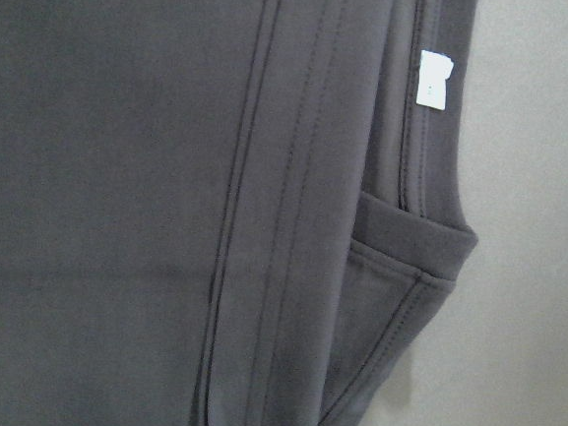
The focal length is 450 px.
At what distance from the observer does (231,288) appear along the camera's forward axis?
0.153m

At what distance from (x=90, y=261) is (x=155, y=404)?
5.2 centimetres

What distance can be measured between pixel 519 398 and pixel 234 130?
0.153 meters

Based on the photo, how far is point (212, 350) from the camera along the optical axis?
0.502 ft

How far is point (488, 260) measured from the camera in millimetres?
174

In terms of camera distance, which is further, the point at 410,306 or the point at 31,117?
the point at 410,306

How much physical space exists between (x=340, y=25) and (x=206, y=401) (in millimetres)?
136

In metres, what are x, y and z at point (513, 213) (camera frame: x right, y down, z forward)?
(0.090, 0.000, 0.176)

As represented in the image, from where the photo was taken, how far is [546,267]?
180 millimetres

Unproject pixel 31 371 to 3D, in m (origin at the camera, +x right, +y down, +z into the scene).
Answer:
(-0.078, 0.049, 0.142)

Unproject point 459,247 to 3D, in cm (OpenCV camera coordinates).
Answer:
(6.5, 1.3, 16.7)

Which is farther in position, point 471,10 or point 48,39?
point 471,10

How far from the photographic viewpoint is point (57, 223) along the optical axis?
0.464ft

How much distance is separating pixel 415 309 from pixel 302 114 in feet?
0.269

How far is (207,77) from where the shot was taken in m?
0.148

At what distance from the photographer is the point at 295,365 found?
159mm

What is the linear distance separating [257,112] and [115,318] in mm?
81

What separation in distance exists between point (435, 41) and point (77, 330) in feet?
0.514

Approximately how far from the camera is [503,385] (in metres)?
0.178

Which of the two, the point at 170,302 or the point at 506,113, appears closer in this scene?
the point at 170,302

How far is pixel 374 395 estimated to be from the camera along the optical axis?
0.167 metres
